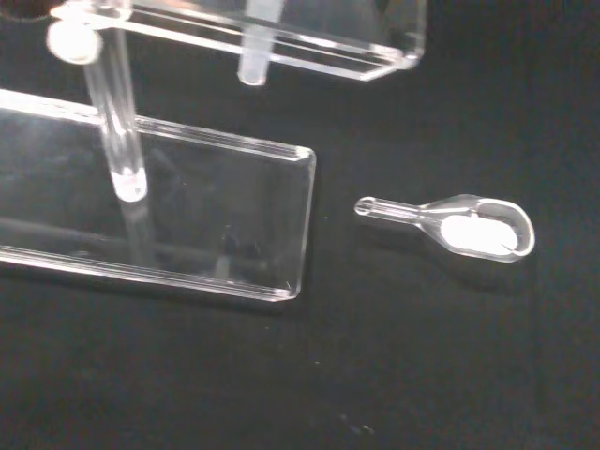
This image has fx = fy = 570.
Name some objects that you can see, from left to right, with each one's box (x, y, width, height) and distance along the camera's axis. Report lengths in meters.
clear acrylic rack: [0, 0, 425, 302]; 0.319 m
clear glass scoop: [354, 195, 181, 67]; 0.340 m
white powder: [441, 215, 77, 41]; 0.340 m

